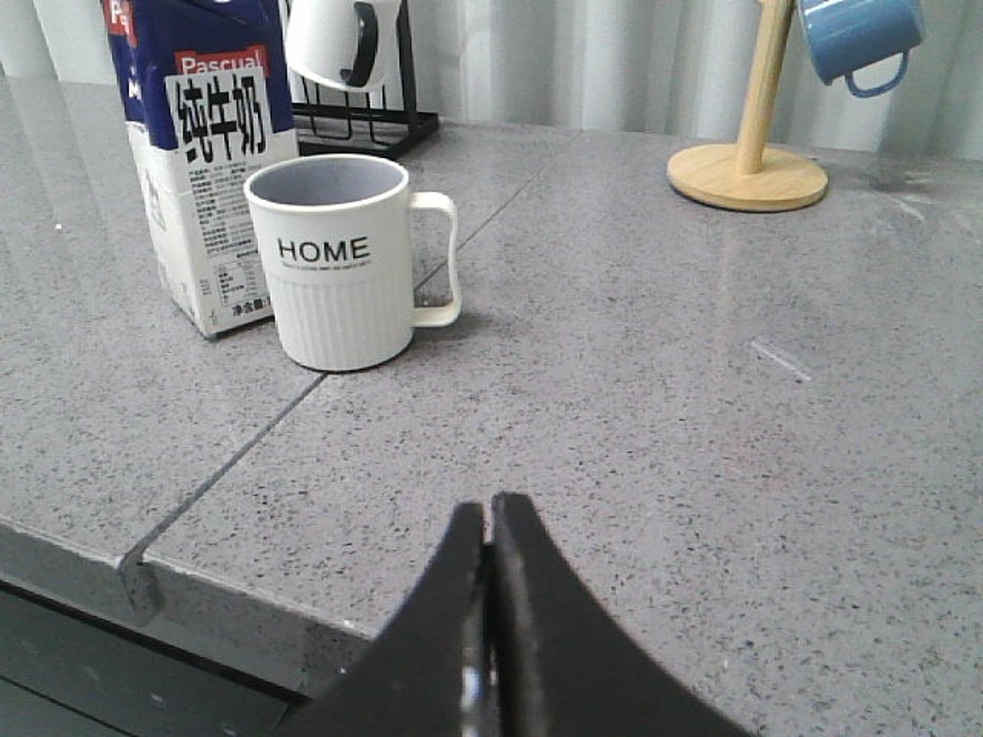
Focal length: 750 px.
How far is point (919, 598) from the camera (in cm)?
27.9
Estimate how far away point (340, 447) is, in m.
0.356
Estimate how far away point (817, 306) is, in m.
0.462
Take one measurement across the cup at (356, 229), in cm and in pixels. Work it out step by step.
Physical span ≈ 11.7 cm
Edge pixels: (339, 154), (387, 360)
Apparent span = sqrt((387 - 339)^2 + (360 - 154)^2) = 212 px
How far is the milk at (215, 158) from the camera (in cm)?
39.8
